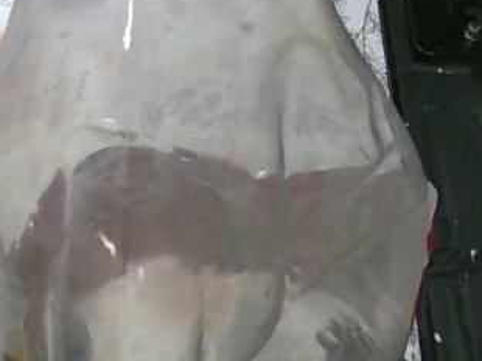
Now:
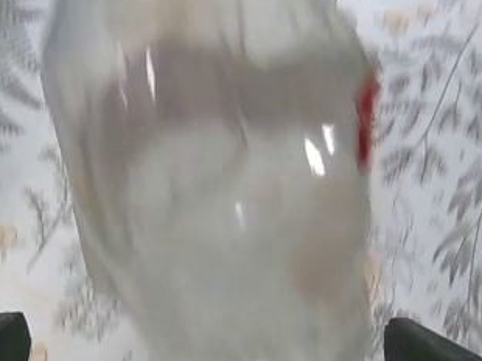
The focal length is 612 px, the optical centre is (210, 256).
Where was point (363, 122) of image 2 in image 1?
moved
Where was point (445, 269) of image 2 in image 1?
hidden
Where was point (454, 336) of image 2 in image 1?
hidden
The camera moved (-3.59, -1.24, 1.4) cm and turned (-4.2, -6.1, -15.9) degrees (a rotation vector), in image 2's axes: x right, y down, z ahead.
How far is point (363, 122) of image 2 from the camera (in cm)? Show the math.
Match in image 1: it moved, so can't triangulate
Estimated depth ≈ 32.0 cm
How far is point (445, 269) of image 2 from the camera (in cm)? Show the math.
Match in image 1: hidden, so can't triangulate
Estimated depth ≈ 28.7 cm
